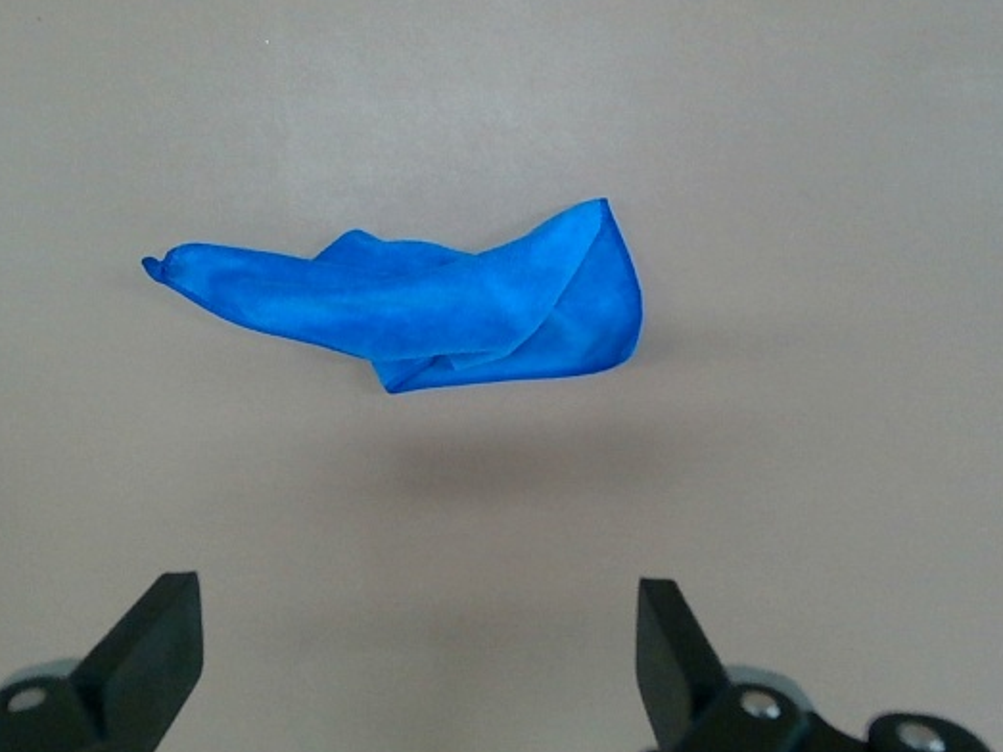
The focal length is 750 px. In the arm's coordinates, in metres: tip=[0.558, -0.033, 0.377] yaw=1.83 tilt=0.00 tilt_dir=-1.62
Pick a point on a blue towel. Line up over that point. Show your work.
Blue towel: pixel (543, 305)
Spot straight below the gripper: (456, 351)
Gap right in the picture ~ 0.061 m
Gap up in the picture ~ 0.030 m
Picture right, in the arm's axes = (cos(yaw), sin(yaw)) = (cos(1.83), sin(1.83)) = (-0.256, 0.967)
Picture up, in the arm's axes = (-sin(yaw), cos(yaw)) = (-0.967, -0.256)
Move = gap right * picture right + gap up * picture up = 0.061 * (-0.256, 0.967) + 0.030 * (-0.967, -0.256) = (-0.045, 0.051) m
Goal = tip + move = (0.558, -0.033) + (-0.045, 0.051) = (0.513, 0.018) m
Length of the move = sqrt((-0.045)**2 + 0.051**2) = 0.068 m
Lined up before moving (within 0.02 m)? 0.068 >= 0.02, so no
